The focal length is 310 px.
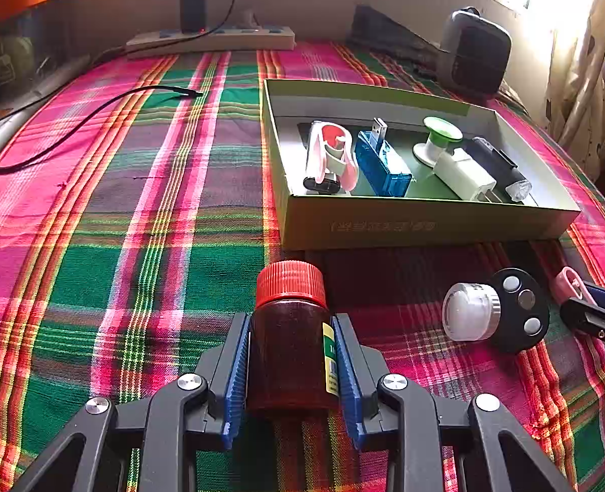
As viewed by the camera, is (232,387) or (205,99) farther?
(205,99)

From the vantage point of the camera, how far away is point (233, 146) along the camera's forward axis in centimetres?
21.2

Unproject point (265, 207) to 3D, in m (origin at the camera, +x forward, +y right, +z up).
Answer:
(0.175, -0.021, 0.022)

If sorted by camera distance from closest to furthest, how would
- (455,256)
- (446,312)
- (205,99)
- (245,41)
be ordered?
(446,312), (455,256), (205,99), (245,41)

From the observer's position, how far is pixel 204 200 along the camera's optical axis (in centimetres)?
17.4

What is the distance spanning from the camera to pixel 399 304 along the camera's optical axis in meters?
0.146

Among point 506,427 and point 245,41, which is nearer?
point 506,427

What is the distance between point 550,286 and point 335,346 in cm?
17.9

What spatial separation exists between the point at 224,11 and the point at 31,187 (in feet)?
1.475

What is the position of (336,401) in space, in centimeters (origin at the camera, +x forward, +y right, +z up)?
(9.2, 1.1, -5.0)

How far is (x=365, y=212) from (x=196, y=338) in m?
0.094

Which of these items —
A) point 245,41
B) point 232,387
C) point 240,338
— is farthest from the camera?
point 245,41

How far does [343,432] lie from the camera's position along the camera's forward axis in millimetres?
105

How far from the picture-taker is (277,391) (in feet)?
0.294

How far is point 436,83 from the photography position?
41.1 cm

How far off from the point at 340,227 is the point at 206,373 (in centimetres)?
9.2

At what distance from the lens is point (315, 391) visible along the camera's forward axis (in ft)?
0.294

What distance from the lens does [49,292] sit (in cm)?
12.1

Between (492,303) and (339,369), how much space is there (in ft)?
0.261

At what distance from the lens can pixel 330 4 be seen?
0.434 meters

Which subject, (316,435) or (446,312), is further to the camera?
(446,312)

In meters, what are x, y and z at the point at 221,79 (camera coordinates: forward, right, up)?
(0.299, -0.087, 0.184)

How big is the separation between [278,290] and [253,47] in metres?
0.423
